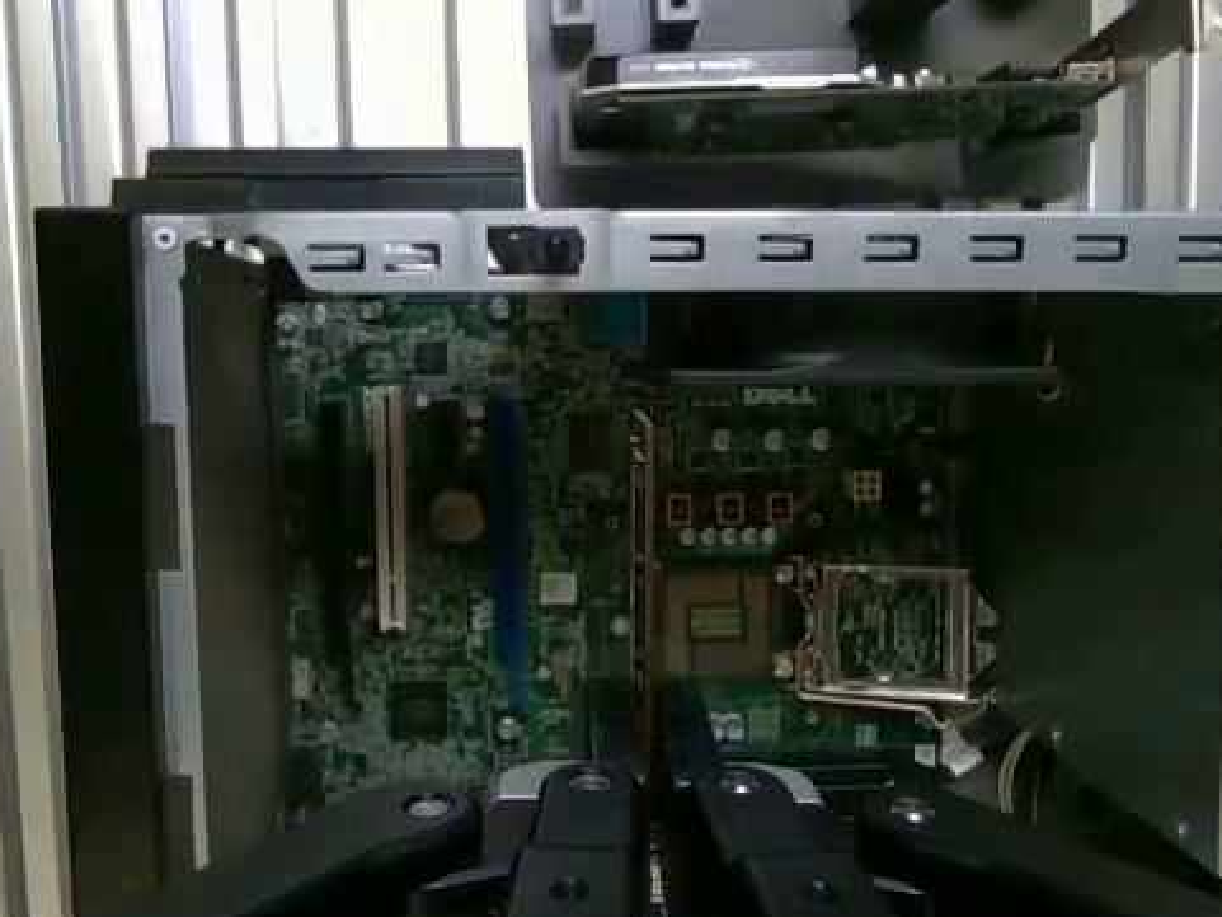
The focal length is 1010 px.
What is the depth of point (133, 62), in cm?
36.2
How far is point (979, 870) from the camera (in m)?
0.102
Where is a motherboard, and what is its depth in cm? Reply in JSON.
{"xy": [527, 516], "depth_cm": 36.7}
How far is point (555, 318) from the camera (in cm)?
35.4
